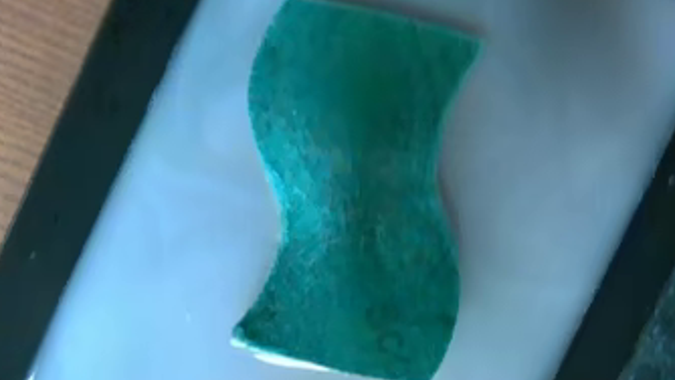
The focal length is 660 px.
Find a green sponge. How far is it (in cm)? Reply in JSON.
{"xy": [360, 69], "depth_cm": 20.1}
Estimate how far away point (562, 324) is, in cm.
23.6
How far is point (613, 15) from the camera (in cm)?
22.9
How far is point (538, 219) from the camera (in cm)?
23.3
